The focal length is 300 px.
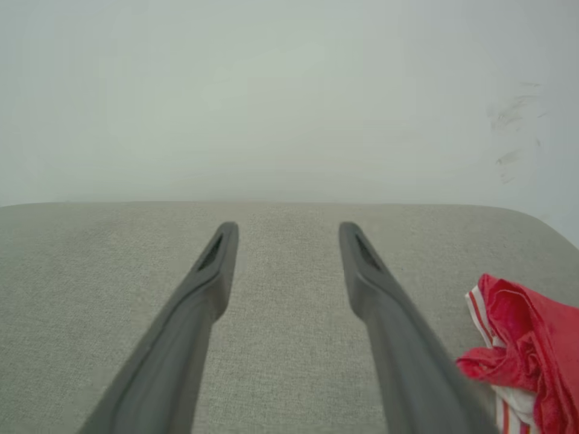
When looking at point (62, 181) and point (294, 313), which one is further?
point (62, 181)

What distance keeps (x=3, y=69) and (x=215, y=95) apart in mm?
534

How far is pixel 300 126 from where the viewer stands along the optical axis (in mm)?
630

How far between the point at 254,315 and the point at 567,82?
0.68 meters

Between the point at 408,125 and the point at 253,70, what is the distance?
33.1cm

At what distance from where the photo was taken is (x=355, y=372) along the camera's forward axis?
24.6 centimetres

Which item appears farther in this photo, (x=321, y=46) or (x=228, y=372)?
(x=321, y=46)

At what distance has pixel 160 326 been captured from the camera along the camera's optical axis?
0.226 feet

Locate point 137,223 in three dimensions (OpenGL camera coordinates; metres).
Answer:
(-0.248, -0.010, -0.476)

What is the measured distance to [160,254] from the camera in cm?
39.2

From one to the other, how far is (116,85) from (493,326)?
2.564ft

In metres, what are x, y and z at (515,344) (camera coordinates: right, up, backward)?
(0.173, -0.097, -0.222)

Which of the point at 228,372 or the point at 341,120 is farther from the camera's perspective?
the point at 341,120

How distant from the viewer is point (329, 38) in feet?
1.78

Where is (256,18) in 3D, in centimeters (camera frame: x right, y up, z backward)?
(-6.2, 37.1, -54.1)

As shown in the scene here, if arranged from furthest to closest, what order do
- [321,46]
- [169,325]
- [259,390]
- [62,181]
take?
1. [62,181]
2. [321,46]
3. [259,390]
4. [169,325]

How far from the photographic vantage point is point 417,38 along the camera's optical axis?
52.2 centimetres

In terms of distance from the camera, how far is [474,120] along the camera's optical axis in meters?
0.58

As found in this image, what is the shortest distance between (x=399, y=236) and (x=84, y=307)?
0.39 meters

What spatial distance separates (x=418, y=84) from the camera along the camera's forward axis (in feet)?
1.83

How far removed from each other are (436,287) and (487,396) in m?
0.12

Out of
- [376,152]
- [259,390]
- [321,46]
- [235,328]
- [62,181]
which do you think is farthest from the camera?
[62,181]

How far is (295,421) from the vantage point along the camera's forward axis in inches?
8.65
